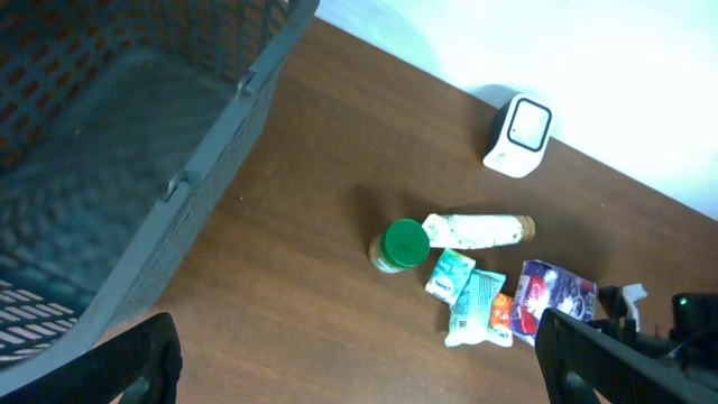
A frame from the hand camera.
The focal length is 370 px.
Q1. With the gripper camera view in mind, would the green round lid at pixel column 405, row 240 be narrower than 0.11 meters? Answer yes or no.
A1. yes

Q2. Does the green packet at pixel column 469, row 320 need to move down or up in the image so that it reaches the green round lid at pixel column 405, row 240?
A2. up

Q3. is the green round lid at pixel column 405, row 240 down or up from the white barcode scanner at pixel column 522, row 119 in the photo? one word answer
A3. down

